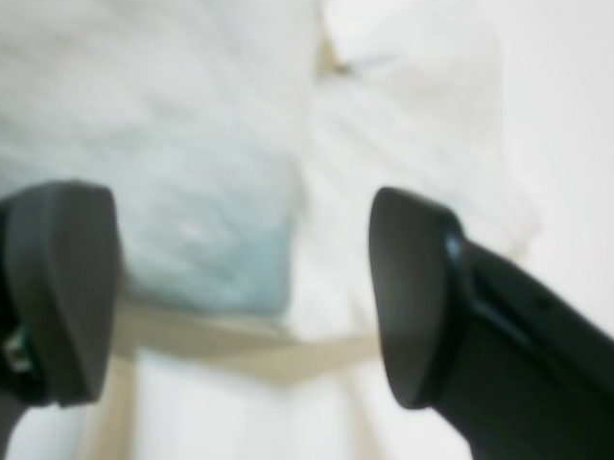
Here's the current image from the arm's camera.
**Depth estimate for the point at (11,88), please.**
Close to 124 millimeters.

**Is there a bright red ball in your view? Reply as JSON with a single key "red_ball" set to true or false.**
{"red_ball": false}

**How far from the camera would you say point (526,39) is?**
Roughly 220 millimeters from the viewpoint.

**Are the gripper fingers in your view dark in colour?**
Yes, they're dark.

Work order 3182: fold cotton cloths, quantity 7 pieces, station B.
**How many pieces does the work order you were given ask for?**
7 pieces

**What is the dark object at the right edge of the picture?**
It is one of your gripper's fingers.

